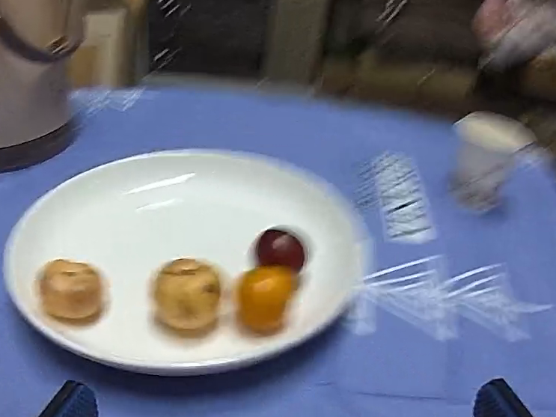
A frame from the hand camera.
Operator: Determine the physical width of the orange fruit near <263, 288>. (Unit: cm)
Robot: 3.3 cm
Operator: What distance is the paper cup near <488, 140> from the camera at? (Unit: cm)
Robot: 41.0 cm
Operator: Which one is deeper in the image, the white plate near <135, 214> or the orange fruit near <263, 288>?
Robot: The white plate
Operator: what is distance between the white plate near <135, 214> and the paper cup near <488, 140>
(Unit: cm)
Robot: 34.0 cm
